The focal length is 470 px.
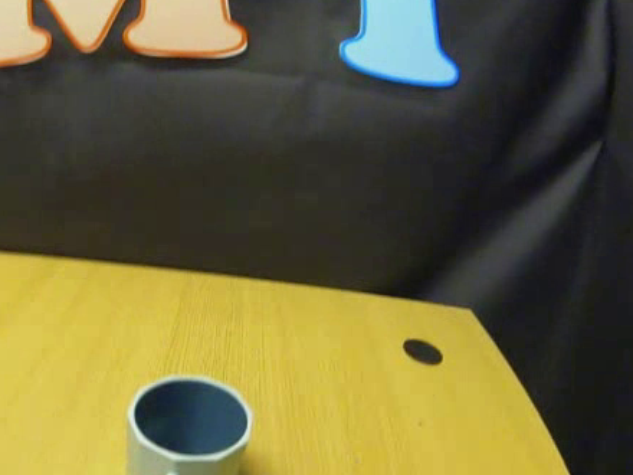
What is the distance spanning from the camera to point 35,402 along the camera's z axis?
0.951ft

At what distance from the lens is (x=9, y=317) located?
39.0 cm

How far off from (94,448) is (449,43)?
742 millimetres

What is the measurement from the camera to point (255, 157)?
62.8cm

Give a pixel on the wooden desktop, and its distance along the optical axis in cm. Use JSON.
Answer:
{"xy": [19, 357], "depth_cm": 33.4}

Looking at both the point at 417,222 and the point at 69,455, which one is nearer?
the point at 69,455

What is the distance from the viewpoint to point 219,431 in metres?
0.257

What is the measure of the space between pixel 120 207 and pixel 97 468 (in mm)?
439

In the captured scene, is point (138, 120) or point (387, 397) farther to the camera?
point (138, 120)

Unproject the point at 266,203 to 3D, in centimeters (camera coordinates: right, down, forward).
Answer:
(-6.8, -5.4, 65.4)

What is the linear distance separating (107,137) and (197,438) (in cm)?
47.2

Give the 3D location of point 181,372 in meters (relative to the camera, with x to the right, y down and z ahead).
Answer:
(-0.120, 0.139, 0.389)

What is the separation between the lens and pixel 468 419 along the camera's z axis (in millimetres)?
434

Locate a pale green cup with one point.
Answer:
(189, 446)

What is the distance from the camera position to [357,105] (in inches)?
25.10

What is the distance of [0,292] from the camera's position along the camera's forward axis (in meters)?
0.433

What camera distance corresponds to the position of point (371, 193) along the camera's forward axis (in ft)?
2.239

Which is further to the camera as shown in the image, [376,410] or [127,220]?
[127,220]

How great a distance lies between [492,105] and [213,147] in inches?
17.91
